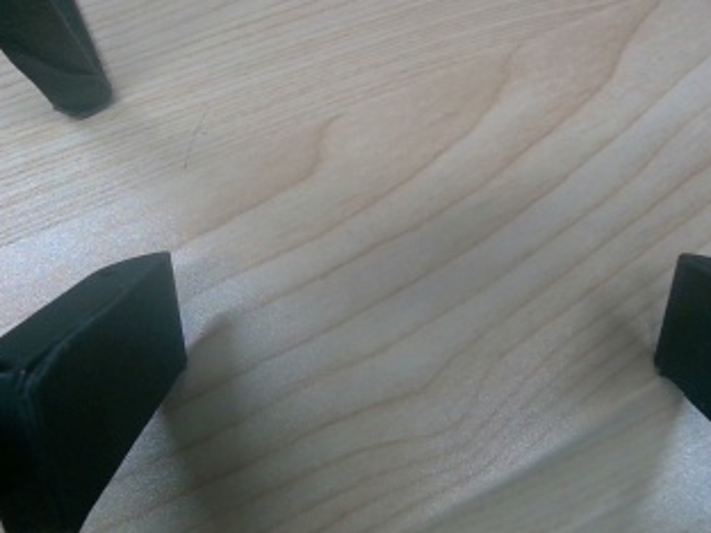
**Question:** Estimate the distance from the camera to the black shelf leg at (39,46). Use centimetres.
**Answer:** ~13 centimeters

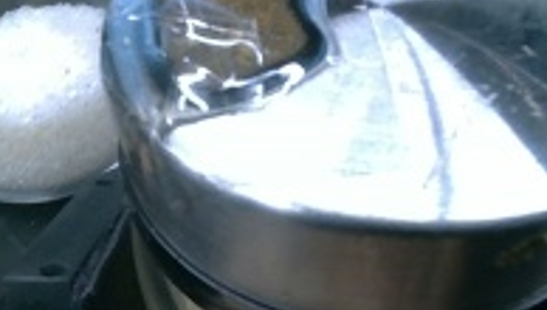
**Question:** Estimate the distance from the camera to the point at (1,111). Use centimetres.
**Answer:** ~18 centimeters

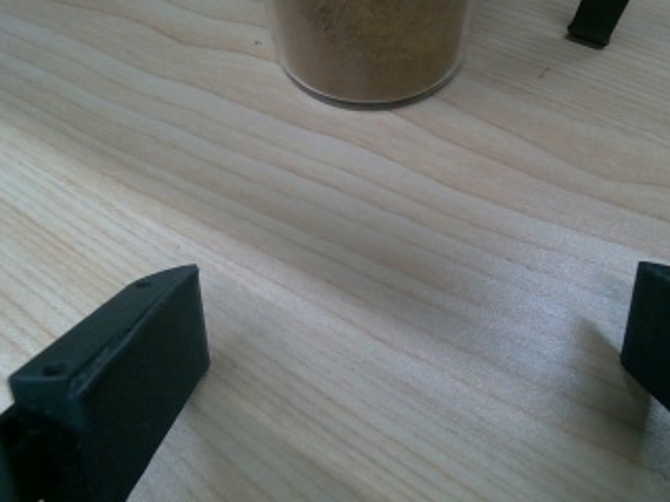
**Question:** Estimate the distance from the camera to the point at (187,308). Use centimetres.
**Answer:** ~7 centimeters

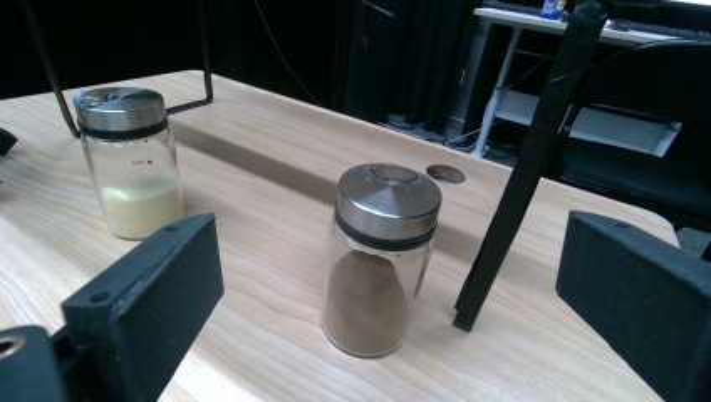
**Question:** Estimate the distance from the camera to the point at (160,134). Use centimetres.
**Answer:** ~25 centimeters

